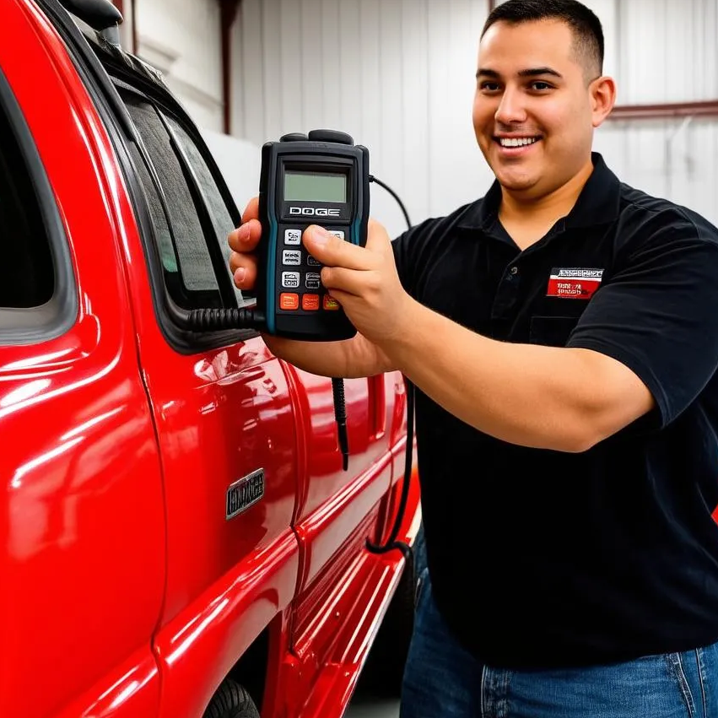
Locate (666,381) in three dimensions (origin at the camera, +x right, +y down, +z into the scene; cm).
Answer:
(44, 3, 141)

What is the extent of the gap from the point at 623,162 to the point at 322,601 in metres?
12.6

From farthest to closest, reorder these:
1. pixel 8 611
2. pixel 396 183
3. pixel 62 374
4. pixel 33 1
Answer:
pixel 396 183 > pixel 33 1 > pixel 62 374 > pixel 8 611

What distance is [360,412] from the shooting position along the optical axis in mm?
2738

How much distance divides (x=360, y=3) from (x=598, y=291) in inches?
550

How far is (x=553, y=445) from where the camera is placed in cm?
137

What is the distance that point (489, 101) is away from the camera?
1.83 m

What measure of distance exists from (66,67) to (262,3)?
46.7 ft

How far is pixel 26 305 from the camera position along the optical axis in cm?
155

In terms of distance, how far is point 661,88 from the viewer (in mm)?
13906

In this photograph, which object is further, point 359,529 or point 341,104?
point 341,104

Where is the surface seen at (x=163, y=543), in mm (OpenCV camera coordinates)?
(-267, 252, 1334)

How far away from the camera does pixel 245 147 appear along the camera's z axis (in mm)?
11313

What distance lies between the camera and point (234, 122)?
14878 mm

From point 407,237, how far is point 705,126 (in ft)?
42.8

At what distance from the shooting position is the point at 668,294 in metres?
1.48

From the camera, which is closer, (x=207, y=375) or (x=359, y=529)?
(x=207, y=375)

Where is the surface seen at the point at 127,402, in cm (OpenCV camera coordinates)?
(-30, 6, 128)

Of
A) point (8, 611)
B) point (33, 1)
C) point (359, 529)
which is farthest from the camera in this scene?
point (359, 529)

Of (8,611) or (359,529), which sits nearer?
(8,611)

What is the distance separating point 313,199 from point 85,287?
0.33m

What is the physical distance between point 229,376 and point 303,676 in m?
0.97

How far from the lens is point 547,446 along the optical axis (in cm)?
137
